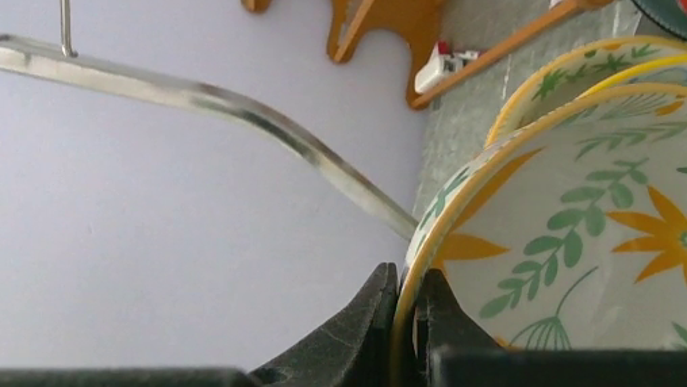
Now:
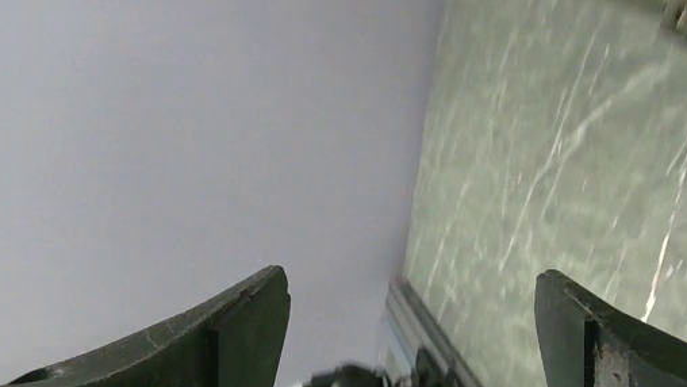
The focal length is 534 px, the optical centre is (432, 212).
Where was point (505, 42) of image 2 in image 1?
hidden
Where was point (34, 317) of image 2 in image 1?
out of view
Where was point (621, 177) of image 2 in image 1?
hidden
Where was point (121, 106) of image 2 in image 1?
[125, 266]
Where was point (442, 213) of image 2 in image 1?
hidden
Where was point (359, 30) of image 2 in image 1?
[343, 197]
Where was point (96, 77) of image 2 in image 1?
[106, 241]
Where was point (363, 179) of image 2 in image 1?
hidden
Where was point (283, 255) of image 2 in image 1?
out of view
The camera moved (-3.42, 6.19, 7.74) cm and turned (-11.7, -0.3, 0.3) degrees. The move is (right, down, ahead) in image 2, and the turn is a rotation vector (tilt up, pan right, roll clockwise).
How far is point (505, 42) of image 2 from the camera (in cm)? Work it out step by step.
In image 1: hidden, so can't triangulate
Depth by eye ≈ 54.6 cm
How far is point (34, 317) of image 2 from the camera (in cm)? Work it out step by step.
In image 1: out of view, so can't triangulate
Depth by eye ≈ 71.2 cm
